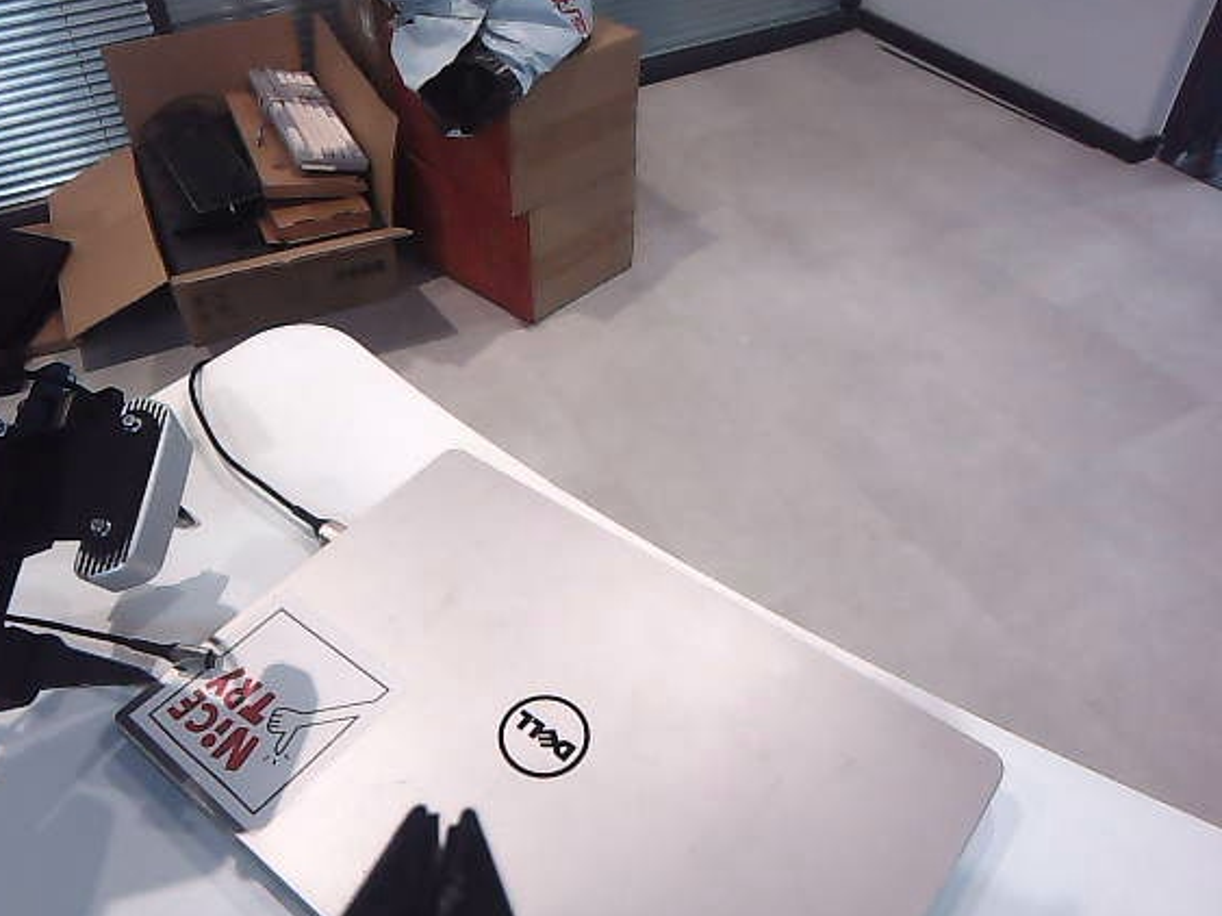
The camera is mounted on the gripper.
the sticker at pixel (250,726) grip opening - 83 mm
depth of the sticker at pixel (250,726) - 444 mm
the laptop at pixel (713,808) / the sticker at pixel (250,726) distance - 206 mm
